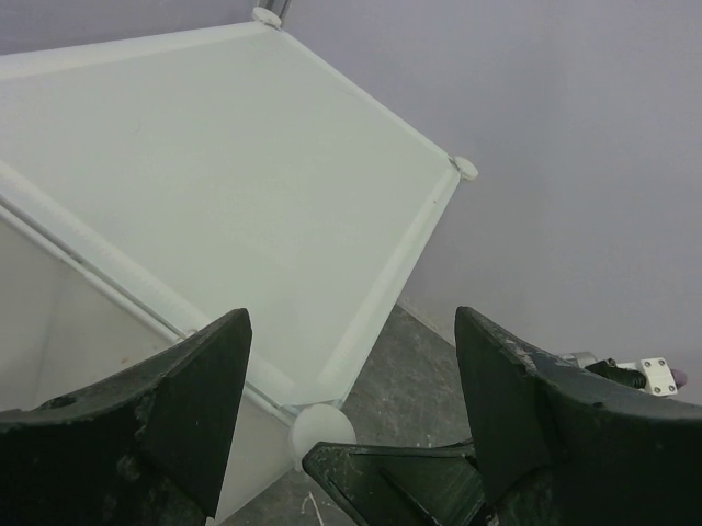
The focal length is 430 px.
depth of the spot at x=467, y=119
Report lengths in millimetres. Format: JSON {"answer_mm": 584}
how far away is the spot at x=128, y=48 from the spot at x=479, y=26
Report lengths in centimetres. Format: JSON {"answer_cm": 39.7}
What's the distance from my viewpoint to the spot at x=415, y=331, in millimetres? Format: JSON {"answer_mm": 766}
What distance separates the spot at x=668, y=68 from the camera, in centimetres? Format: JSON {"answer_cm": 47.6}
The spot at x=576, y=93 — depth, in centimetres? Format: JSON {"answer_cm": 52.1}
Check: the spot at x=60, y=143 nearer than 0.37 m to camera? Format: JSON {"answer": true}
